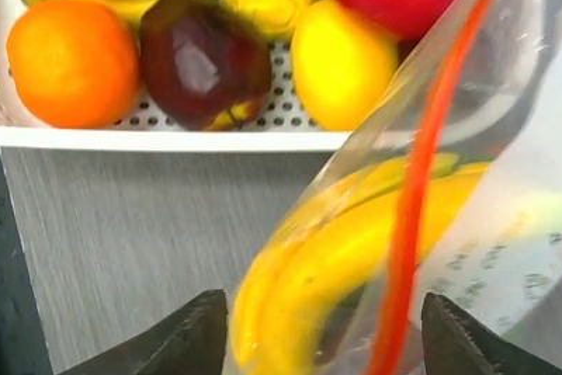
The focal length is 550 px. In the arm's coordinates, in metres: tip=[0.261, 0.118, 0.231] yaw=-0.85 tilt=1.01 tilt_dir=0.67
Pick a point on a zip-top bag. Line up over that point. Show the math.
Zip-top bag: at (541, 186)
Going straight down, the gripper lands at: (310, 310)
Gap right in the image ≈ 0.074 m
Gap up in the image ≈ 0.042 m
Image right, in the arm's axes = (cos(yaw), sin(yaw)) = (cos(-0.85), sin(-0.85)) = (0.660, -0.751)
Image up, in the arm's axes = (-sin(yaw), cos(yaw)) = (0.751, 0.660)
Move = gap right · image right + gap up · image up = 0.074 · (0.660, -0.751) + 0.042 · (0.751, 0.660) = (0.080, -0.028) m
New position = tip + move = (0.261, 0.118) + (0.080, -0.028) = (0.341, 0.090) m
Distance to move = √(0.080² + (-0.028)²) = 0.085 m
Lined up to begin with (within 0.02 m)? 0.085 ≥ 0.02, so no
